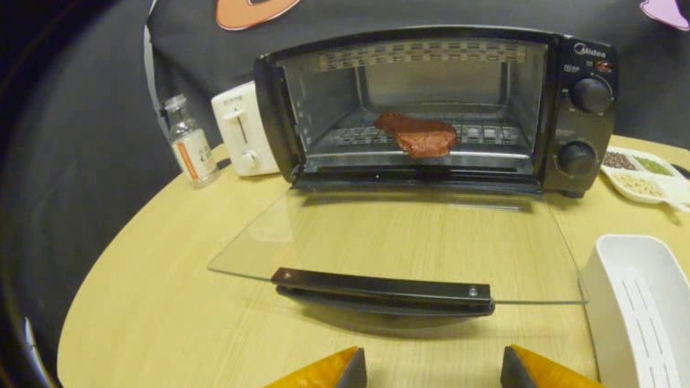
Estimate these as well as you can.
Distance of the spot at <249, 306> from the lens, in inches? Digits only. 8.8
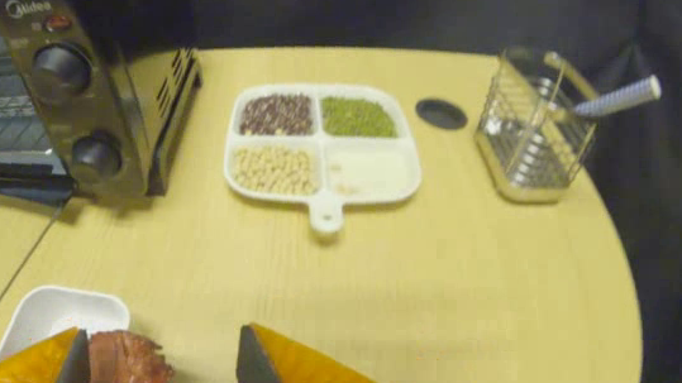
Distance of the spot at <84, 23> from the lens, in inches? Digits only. 6.7
